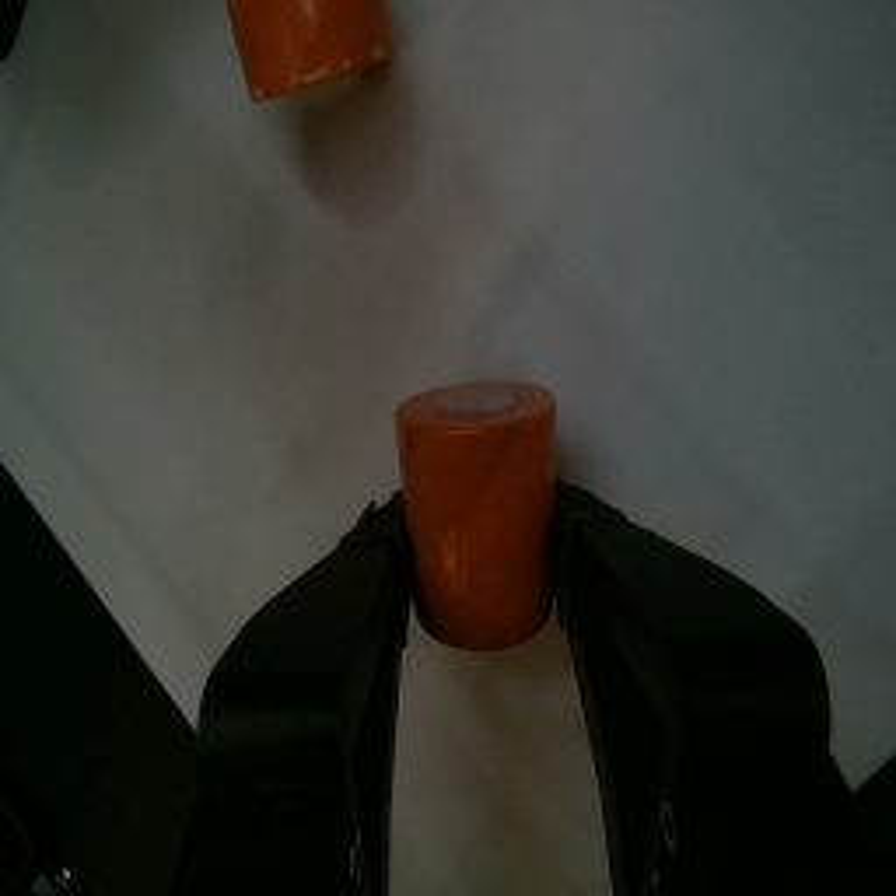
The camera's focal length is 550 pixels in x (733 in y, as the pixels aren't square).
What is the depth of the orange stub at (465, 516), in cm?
11.1
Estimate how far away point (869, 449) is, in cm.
12.9
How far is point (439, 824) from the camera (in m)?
0.18
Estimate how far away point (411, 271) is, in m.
0.16
